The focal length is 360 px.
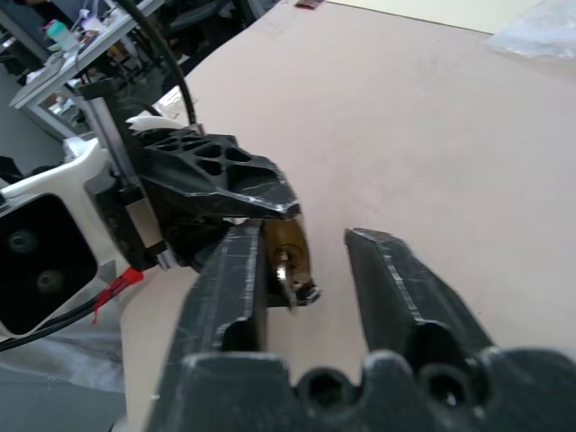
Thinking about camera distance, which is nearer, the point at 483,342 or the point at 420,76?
the point at 483,342

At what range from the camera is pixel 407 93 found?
11.96 inches

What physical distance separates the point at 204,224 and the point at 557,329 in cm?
15.6

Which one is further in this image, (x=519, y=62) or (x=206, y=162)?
(x=519, y=62)

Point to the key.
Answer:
(290, 280)

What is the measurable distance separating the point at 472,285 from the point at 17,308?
0.653ft

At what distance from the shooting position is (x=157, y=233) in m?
0.14

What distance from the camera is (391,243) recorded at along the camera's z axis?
0.08 metres

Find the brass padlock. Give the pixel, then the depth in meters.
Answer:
[285, 250], 0.109 meters

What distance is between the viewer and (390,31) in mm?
392

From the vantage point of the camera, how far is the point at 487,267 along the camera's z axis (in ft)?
0.59

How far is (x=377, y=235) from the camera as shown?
0.09 metres

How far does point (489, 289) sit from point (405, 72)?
226 millimetres

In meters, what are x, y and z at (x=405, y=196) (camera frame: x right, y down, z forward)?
(0.081, -0.012, 0.233)

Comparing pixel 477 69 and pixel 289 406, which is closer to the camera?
pixel 289 406

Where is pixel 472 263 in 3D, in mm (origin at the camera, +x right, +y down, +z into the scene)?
(100, 25, 186)

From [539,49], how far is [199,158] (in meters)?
0.27

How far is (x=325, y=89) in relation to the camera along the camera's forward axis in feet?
1.24

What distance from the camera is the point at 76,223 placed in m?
0.14
